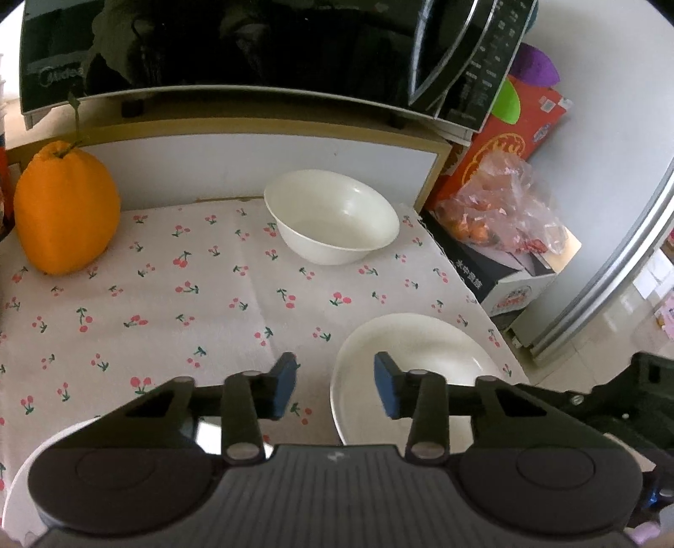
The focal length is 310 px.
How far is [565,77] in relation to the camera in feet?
1.43

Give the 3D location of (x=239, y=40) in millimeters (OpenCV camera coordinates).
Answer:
(-69, -175, 165)

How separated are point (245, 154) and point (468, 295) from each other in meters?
0.26

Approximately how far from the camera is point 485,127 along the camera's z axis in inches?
17.26

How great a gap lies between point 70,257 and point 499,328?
78.1cm

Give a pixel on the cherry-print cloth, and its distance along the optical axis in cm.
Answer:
(168, 303), 19.6 cm

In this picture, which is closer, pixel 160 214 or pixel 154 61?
pixel 154 61

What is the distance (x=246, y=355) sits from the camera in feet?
0.62

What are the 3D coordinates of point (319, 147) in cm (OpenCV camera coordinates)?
(-1.7, -14.5, 30.7)

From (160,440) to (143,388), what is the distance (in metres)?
0.12

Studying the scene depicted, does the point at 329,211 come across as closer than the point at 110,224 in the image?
No

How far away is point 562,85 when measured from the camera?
0.45 m

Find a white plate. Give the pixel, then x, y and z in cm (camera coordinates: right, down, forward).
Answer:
[421,350], at (5.6, 4.1, 19.3)

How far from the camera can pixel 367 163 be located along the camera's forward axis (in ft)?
1.14

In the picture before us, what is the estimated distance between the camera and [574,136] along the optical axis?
1.556 ft

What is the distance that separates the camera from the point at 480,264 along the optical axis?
0.50 m

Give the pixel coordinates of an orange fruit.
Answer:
[65, 207]

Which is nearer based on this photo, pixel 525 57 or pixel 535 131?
pixel 525 57

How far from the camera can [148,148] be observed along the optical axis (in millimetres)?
228

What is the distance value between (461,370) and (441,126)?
0.33 metres
